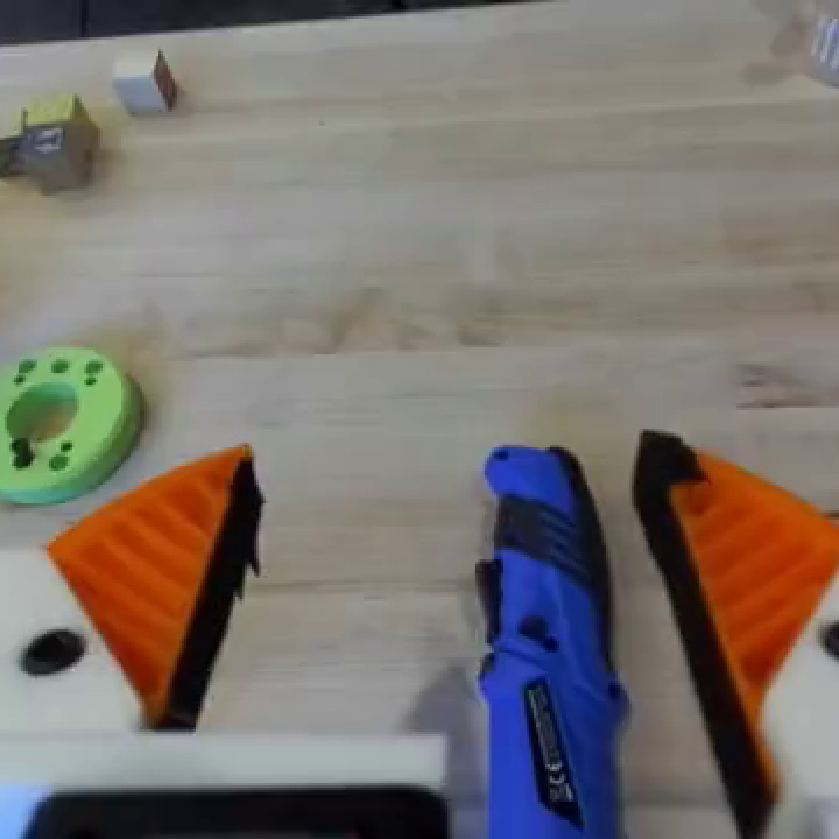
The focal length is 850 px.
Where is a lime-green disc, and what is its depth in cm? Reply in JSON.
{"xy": [47, 425], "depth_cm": 45.5}
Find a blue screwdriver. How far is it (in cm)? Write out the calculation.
Pixel: (548, 618)
Endpoints: (485, 642), (611, 642)
Span in pixels = 611 - 485 = 126 px
True span: about 5.0 cm
Depth = focal length * true span / span in pixels = 850 * 5.0 / 126 = 33.7 cm
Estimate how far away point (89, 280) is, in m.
0.52
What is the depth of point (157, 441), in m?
0.45
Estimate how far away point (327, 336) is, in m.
0.47
